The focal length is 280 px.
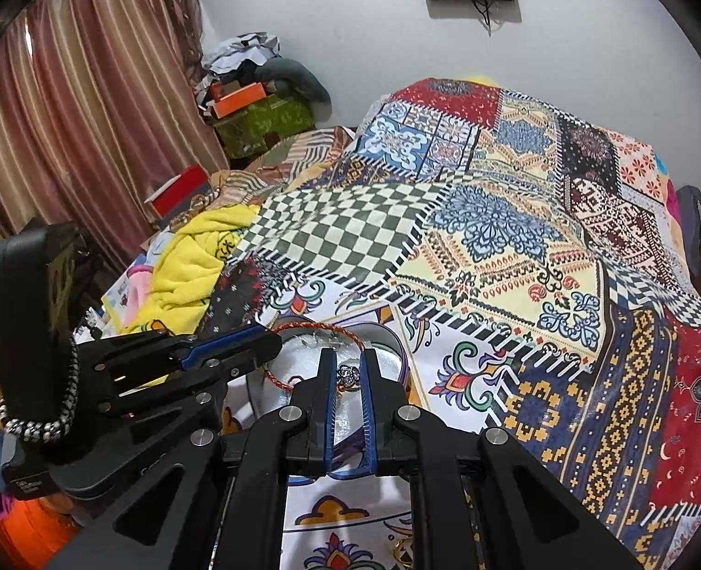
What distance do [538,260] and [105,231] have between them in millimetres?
1804

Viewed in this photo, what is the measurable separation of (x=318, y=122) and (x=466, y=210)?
167.5 centimetres

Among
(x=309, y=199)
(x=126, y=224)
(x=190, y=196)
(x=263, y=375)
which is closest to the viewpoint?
(x=263, y=375)

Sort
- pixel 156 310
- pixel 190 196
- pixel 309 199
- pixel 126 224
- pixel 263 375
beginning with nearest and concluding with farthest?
1. pixel 263 375
2. pixel 309 199
3. pixel 156 310
4. pixel 190 196
5. pixel 126 224

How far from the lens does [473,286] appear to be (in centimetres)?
18.4

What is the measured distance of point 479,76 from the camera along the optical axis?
90.8cm

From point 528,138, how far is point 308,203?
0.450 metres

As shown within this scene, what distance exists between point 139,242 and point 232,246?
1.358m

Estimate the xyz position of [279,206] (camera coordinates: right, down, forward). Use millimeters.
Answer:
(-96, -107, 367)

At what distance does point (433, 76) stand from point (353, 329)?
137.5 centimetres

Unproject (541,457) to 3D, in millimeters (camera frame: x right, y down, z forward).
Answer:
(118, 104, 119)

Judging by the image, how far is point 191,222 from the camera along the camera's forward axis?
0.444 meters

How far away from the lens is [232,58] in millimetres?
1047

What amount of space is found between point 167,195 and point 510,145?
1137 mm

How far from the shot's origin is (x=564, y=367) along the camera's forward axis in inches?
5.43

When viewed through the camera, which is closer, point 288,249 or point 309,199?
point 288,249

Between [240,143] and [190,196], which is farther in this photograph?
[240,143]

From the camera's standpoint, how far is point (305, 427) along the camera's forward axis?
0.075 m

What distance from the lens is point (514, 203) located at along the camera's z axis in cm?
26.8

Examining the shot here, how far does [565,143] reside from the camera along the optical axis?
0.376m

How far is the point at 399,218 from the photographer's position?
24.2 cm

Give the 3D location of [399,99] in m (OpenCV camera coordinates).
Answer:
(0.107, -0.394, 0.503)

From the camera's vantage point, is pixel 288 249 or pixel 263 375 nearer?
pixel 263 375
